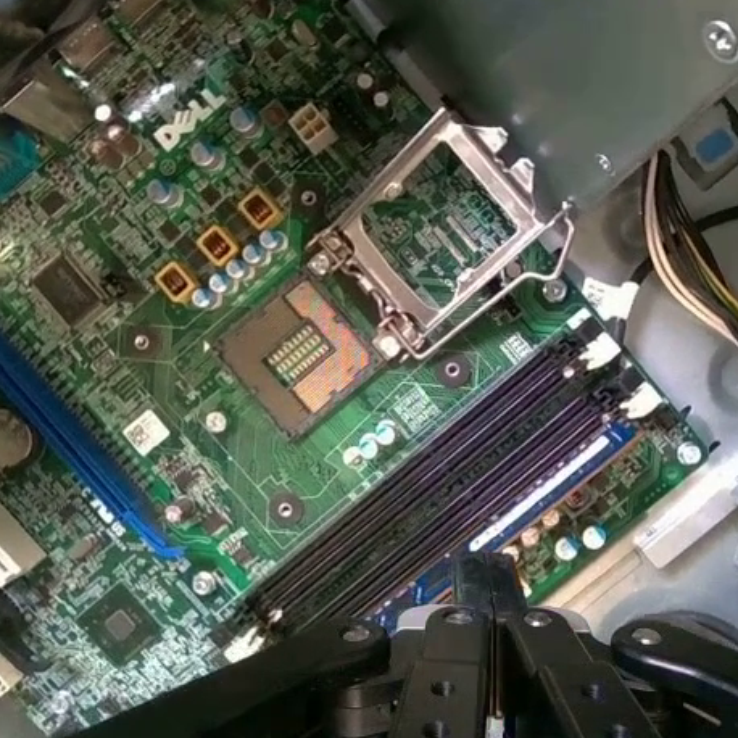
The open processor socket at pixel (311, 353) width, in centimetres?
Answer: 3.8 centimetres
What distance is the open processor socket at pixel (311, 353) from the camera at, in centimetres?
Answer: 21.5 centimetres
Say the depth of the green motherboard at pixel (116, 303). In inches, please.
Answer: 8.4 inches
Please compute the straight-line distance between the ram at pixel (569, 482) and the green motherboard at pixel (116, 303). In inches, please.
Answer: 6.3 inches
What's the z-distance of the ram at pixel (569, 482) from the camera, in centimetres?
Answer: 18.4 centimetres
